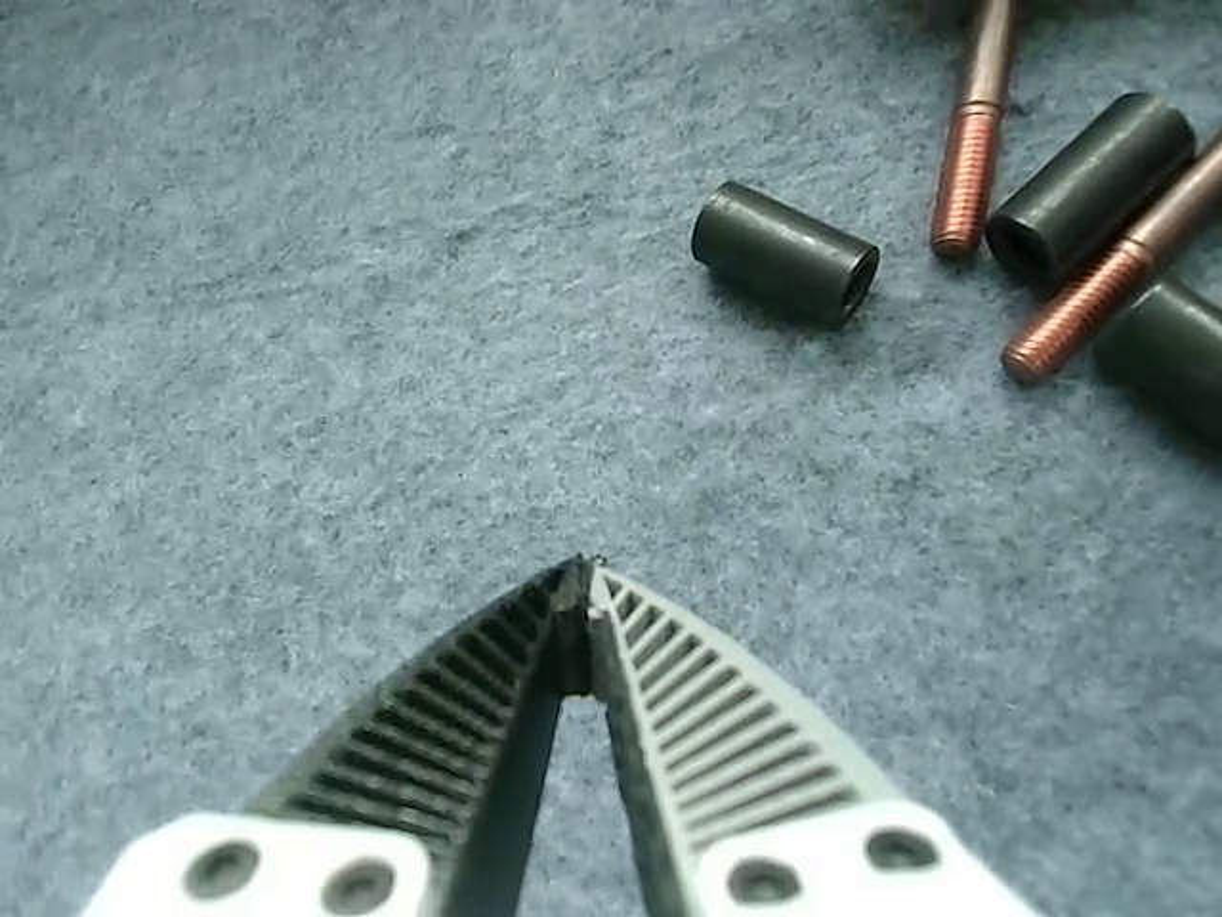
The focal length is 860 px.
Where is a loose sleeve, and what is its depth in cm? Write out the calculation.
Pixel: (783, 253)
Edges: (696, 219), (864, 297)
Size in the image = sqrt((864 - 696)^2 + (297 - 219)^2) = 185 px
True size ≈ 3.8 cm
Distance = focal length * true size / size in the image = 860 * 3.8 / 185 = 17.7 cm
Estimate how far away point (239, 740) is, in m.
0.18
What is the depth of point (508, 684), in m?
0.10
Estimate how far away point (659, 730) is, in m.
0.10
